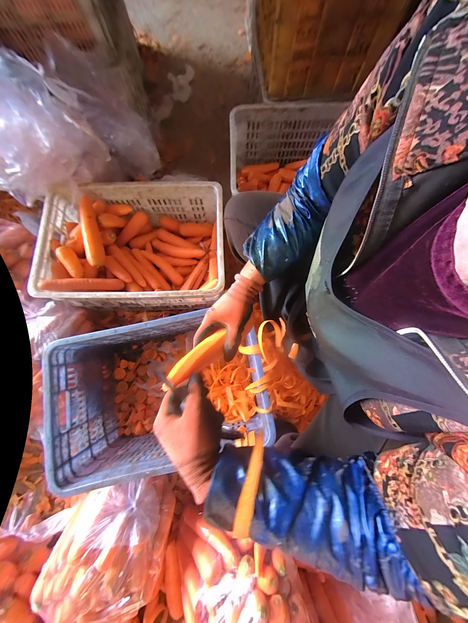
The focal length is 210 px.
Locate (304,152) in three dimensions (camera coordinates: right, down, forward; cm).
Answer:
(29.6, -66.6, 86.8)

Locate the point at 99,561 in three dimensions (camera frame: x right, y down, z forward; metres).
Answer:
(-0.297, 0.553, 0.458)

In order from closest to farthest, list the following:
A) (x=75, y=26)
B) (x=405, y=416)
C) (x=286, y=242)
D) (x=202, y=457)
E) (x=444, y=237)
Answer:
(x=444, y=237) < (x=405, y=416) < (x=202, y=457) < (x=286, y=242) < (x=75, y=26)

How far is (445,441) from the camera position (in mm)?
156

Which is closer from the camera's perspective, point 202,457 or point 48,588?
point 202,457

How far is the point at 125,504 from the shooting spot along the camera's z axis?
1.729 feet

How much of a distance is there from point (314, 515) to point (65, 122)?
960 mm

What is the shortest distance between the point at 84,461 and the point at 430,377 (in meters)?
0.768

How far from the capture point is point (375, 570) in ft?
0.635

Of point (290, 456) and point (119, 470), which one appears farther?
point (119, 470)

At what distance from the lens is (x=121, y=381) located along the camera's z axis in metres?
0.752

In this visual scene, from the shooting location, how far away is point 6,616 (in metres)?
0.496

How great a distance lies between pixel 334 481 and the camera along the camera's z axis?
0.238 metres

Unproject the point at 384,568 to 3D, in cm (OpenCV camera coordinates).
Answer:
(14.1, 24.0, 19.3)

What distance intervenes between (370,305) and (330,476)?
20.5 centimetres

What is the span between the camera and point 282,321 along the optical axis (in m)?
0.526

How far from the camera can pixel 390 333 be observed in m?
0.194

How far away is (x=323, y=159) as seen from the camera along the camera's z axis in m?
0.265

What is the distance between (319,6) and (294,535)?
1069 millimetres

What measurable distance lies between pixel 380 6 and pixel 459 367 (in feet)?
3.004

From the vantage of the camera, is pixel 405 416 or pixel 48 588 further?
pixel 48 588

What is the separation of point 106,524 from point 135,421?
0.267 m

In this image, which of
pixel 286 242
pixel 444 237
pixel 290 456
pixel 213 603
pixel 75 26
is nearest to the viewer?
pixel 444 237
